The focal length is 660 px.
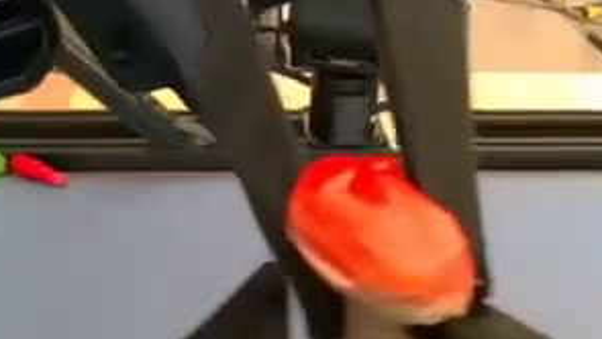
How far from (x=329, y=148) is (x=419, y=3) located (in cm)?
45.0

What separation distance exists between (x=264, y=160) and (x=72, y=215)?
0.422 m

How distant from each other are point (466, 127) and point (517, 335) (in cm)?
2.9

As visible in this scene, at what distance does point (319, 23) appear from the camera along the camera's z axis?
18.96 inches

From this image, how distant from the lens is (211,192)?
0.514m

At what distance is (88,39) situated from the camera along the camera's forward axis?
11.4cm

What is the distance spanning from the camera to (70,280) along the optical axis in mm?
424

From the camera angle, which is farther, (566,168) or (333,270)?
(566,168)

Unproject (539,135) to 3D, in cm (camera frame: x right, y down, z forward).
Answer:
(21.0, -3.0, 59.8)

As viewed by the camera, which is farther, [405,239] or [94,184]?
[94,184]

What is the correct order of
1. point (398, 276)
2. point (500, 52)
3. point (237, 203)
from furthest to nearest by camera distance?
1. point (500, 52)
2. point (237, 203)
3. point (398, 276)

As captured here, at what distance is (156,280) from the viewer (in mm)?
428

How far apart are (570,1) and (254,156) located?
12.254 feet

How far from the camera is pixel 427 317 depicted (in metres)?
0.082

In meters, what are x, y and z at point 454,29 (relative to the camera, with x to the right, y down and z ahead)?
(0.021, -0.020, 0.094)

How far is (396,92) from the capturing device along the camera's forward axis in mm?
94

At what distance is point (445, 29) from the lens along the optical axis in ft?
0.310

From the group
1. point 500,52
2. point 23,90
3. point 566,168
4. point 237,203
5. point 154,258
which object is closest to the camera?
point 23,90

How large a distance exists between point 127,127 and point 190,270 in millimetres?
172

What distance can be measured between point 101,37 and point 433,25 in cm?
5.7

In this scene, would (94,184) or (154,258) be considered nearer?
(154,258)

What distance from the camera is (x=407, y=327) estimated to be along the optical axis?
0.290 feet

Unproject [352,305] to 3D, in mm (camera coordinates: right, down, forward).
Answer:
(6, 17, 84)
